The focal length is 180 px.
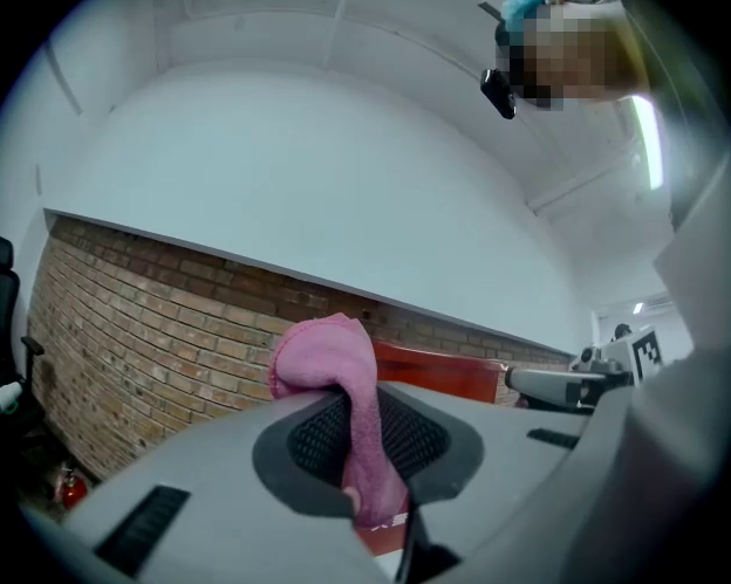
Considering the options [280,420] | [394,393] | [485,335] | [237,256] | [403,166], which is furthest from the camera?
[485,335]

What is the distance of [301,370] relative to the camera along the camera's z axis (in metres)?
0.094

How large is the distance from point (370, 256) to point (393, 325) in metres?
0.305

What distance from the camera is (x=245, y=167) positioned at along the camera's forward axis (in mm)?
466

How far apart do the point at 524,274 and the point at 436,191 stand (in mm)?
839

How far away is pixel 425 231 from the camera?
2.221ft

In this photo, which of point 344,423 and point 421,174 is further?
point 421,174

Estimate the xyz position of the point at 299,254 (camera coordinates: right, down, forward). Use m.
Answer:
(-0.191, -0.109, 0.490)

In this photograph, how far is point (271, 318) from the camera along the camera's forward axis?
554 millimetres

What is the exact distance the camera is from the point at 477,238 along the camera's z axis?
80.8 centimetres

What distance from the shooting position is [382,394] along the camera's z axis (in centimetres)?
9.8

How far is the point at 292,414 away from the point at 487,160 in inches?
76.39

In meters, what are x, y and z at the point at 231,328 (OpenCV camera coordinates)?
(-0.447, 0.120, 0.500)

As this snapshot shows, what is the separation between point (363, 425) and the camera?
0.306 ft

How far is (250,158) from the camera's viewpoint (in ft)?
1.562

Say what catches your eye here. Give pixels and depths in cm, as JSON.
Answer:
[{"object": "red box", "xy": [445, 373], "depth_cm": 29.2}, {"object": "cloth", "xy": [364, 405], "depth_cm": 9.5}]

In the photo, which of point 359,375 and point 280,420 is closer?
point 280,420

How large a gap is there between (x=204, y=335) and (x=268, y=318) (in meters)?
0.237
